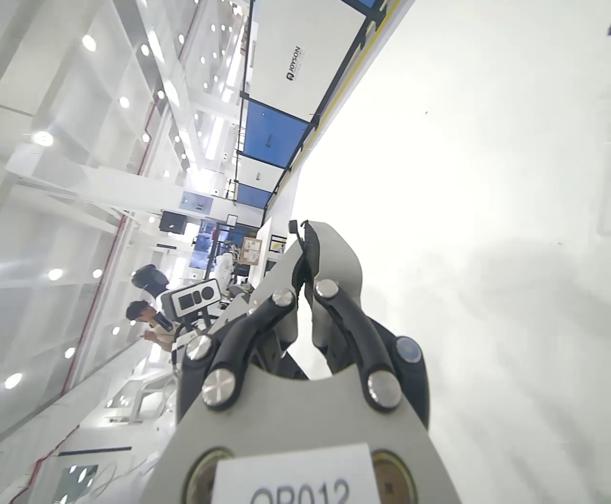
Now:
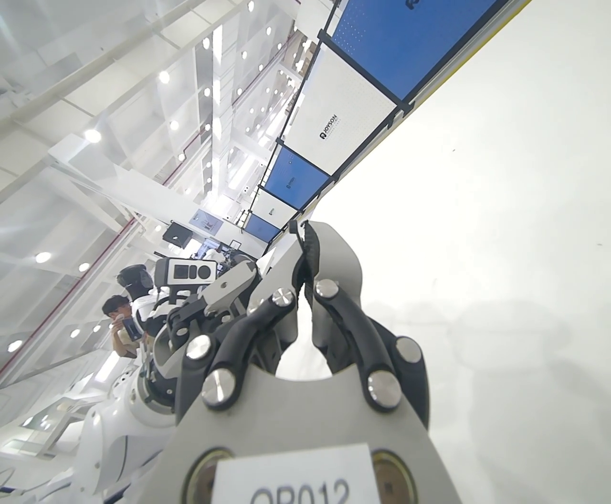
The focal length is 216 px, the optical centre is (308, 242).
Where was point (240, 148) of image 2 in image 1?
[204, 110]
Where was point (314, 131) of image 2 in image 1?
[279, 74]
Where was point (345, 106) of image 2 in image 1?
[307, 32]
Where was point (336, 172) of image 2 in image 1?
[314, 115]
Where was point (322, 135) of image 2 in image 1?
[289, 76]
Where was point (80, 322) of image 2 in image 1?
[116, 321]
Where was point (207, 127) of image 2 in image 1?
[160, 94]
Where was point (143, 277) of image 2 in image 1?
[156, 275]
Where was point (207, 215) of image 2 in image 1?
[194, 195]
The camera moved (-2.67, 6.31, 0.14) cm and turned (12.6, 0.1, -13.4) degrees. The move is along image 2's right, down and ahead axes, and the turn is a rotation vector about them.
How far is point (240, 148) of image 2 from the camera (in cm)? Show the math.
Same point in image 1: (204, 110)
Lens distortion: small
Corrected for the turn = (204, 110) rotated by (-12.6, -0.1, 13.4) degrees = (239, 150)
Disparity in y = 150 - 148 = 2 px, too small to triangulate
Depth ≈ 627.4 cm
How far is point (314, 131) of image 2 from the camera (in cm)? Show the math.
Same point in image 1: (279, 74)
Lens distortion: small
Corrected for the turn = (279, 74) rotated by (-12.6, -0.1, 13.4) degrees = (312, 138)
Disparity in y = 138 - 131 = 7 px, too small to triangulate
Depth ≈ 288.1 cm
